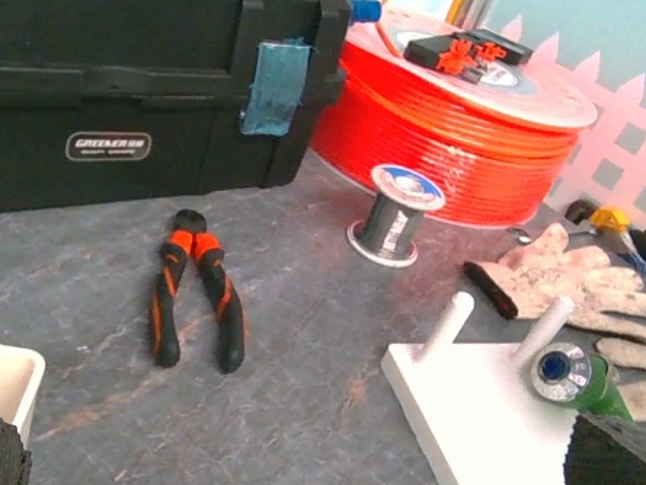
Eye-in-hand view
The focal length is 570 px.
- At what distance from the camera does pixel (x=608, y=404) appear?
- 14.7 inches.
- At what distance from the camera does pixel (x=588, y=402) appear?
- 14.8 inches.
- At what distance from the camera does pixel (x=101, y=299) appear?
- 14.3 inches.
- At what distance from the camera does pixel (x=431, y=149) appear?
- 21.8 inches.
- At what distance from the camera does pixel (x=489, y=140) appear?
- 21.6 inches.
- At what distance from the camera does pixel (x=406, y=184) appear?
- 19.4 inches.
